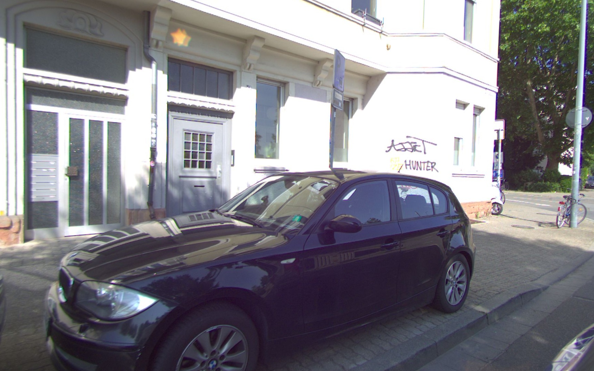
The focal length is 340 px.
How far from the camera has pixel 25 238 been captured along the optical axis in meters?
5.44

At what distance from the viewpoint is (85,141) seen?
6.23 meters

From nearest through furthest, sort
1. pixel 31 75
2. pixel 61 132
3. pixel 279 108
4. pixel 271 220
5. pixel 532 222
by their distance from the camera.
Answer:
pixel 271 220 → pixel 31 75 → pixel 61 132 → pixel 279 108 → pixel 532 222

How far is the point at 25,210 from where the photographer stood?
17.8ft

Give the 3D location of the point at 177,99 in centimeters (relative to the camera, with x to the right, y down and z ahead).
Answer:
(-237, -166, 680)

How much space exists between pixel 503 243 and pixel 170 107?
7.49m

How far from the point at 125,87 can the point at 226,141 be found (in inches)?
88.6

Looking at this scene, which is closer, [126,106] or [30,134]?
[30,134]

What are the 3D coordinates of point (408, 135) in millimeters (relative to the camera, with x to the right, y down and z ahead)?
(3116, -1338, 9500)

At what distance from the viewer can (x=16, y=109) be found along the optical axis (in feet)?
17.2

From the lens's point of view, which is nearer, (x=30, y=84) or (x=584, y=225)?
(x=30, y=84)

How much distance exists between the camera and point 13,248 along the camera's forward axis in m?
5.16

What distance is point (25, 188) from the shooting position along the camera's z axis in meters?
5.45

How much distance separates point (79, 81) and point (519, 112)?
35.6 meters

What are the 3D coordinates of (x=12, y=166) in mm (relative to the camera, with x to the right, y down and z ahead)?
(-4344, -285, 5250)

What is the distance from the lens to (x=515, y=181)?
35.1 meters

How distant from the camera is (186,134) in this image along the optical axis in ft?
23.6

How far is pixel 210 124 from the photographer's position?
7433 mm

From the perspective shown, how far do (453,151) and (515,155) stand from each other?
3243 centimetres

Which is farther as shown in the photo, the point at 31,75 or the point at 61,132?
the point at 61,132

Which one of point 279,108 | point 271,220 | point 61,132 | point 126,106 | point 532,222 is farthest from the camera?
point 532,222

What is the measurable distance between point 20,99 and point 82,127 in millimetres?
927

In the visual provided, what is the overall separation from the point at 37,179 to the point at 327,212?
16.2 ft
